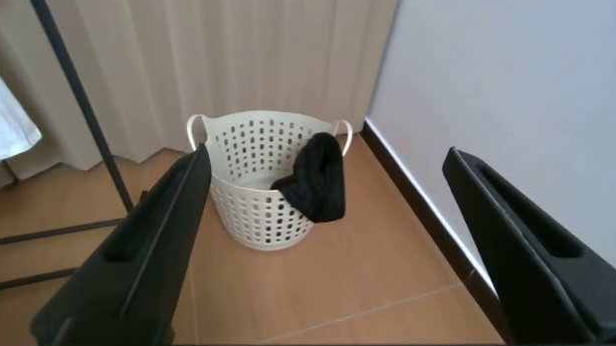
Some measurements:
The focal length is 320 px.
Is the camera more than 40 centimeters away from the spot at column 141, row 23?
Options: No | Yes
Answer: Yes
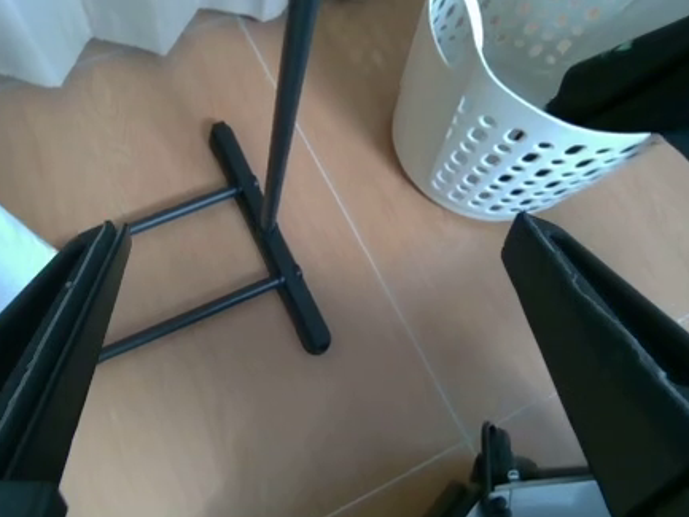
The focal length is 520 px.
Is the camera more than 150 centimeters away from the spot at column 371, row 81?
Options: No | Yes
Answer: No
